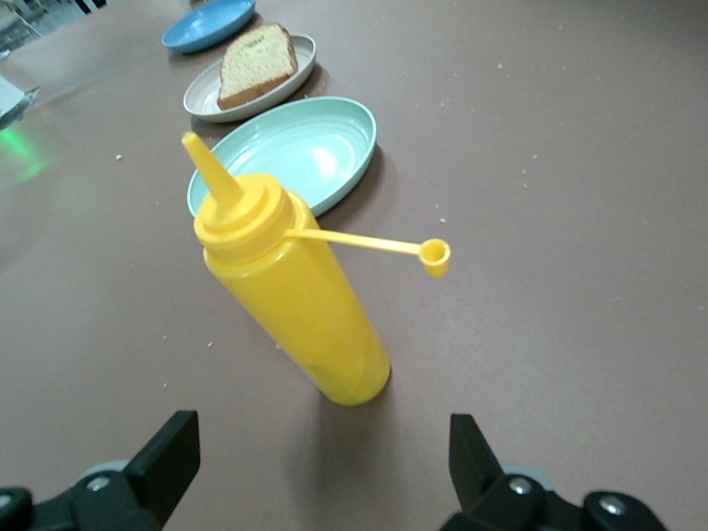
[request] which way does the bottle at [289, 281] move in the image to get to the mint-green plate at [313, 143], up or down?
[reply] up
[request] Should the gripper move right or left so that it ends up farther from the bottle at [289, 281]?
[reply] right
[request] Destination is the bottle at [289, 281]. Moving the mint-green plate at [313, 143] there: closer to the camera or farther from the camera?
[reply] closer
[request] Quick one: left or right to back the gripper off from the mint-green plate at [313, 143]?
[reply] right
